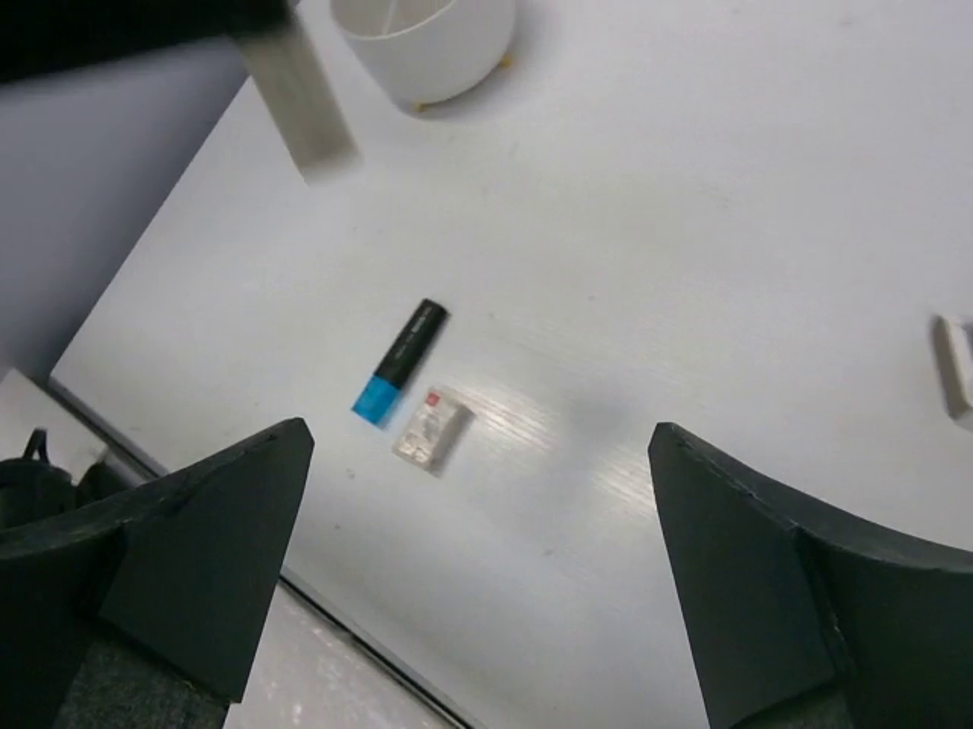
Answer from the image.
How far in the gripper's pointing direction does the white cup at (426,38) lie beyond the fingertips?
Roughly 41.2 cm
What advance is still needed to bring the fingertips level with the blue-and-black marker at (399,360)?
Roughly 21.1 cm
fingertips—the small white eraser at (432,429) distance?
Roughly 27.9 cm
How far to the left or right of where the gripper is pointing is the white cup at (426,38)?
Left 5.5 cm
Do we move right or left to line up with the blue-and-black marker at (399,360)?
Left
